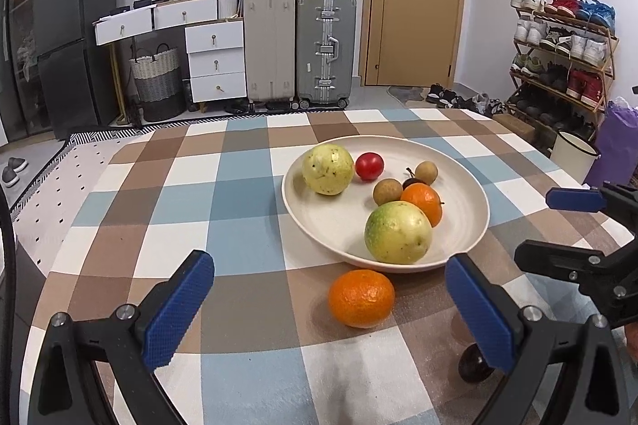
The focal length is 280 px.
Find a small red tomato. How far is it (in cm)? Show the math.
Pixel: (369, 165)
Endpoints: (358, 177), (379, 155)
Span in the image = sqrt((379 - 358)**2 + (177 - 155)**2) = 30 px
Real span ~ 3.1 cm
Distance = focal length * real span / span in the image = 280 * 3.1 / 30 = 28.9 cm
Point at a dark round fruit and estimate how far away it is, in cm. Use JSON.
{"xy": [473, 368], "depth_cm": 11.3}
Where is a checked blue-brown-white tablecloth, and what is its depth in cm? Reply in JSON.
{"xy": [228, 214], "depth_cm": 24.4}
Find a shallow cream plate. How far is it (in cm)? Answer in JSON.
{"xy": [292, 201], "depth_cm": 23.5}
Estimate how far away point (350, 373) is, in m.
0.131
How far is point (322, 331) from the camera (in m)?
0.157
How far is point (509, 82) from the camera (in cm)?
167.9
